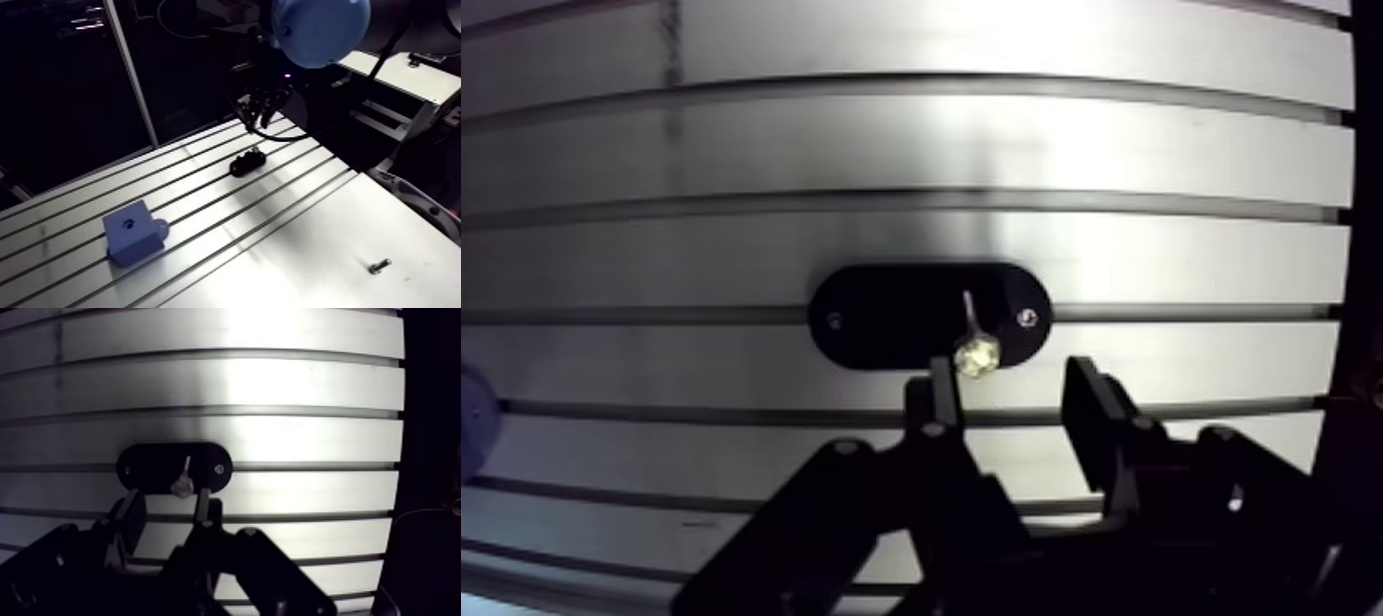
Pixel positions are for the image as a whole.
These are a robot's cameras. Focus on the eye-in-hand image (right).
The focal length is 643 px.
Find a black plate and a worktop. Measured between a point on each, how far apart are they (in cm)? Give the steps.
Black plate: pixel (864, 318), depth ≈ 27.1 cm
Worktop: pixel (864, 149), depth ≈ 26.3 cm
Offset across the image ≈ 7.1 cm
Depth offset = 27.1 − 26.3 = 0.8 cm
Straight-line distance = √(offset across the image² + depth offset²) = √(7.1² + 0.8²) = 7.1 cm
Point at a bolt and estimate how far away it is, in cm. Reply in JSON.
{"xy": [973, 348], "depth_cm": 22.6}
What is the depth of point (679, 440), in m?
0.299
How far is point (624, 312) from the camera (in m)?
0.290
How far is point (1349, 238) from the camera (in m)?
0.267
